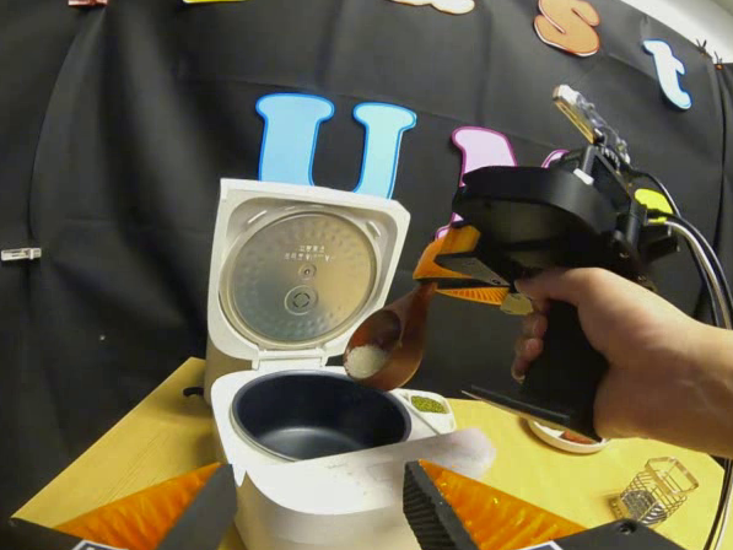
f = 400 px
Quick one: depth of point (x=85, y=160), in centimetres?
66.5
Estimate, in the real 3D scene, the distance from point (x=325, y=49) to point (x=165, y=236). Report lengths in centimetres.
56.3
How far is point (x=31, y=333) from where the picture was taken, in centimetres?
65.1
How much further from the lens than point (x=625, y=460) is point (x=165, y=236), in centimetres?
20.0
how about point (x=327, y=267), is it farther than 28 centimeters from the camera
yes
